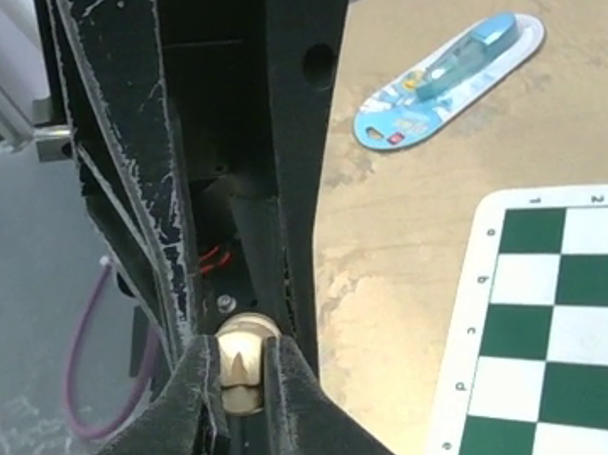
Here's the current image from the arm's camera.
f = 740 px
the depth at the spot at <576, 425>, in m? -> 0.377 m.
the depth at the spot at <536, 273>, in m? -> 0.448 m.
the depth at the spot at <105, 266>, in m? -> 0.600 m.
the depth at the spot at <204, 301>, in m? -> 0.165 m.
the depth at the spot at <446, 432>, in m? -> 0.402 m.
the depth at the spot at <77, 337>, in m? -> 0.560 m.
